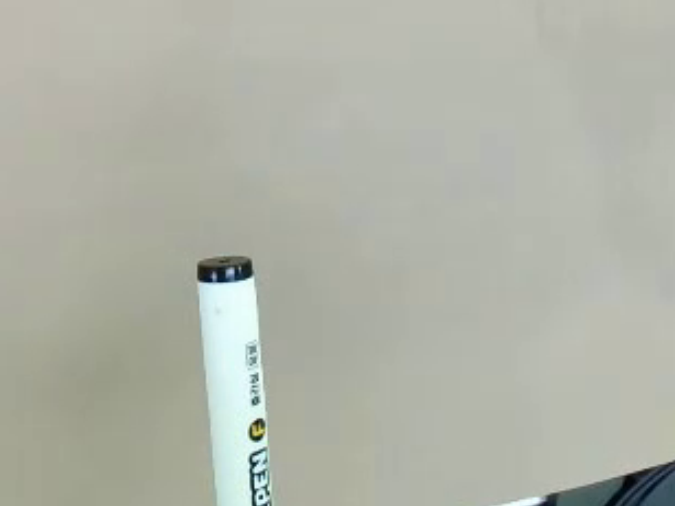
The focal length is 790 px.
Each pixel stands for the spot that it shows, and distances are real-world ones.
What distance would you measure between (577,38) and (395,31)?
0.094m

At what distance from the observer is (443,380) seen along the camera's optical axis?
392 mm

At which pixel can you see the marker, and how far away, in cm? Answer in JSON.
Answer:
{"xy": [233, 450], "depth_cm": 12.8}

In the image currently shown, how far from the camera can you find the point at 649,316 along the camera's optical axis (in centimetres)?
41.0

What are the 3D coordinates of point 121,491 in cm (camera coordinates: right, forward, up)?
(-10.5, 36.9, -11.8)

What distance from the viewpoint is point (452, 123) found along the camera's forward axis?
37.0 cm

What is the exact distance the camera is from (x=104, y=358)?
35.6cm

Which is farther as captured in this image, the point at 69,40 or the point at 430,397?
the point at 430,397

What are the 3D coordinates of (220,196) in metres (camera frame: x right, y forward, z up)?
(-0.052, 0.354, 0.026)

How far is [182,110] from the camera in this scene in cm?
34.5

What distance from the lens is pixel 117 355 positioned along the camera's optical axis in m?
0.357

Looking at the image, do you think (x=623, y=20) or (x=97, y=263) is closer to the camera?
(x=97, y=263)

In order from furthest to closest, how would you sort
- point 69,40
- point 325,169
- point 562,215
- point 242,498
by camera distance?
point 562,215 → point 325,169 → point 69,40 → point 242,498

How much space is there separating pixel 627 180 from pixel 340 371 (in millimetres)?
178

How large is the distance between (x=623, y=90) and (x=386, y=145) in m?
0.130

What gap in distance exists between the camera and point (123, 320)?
355 mm

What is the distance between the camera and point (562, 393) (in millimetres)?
407

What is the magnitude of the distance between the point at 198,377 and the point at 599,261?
21.1cm
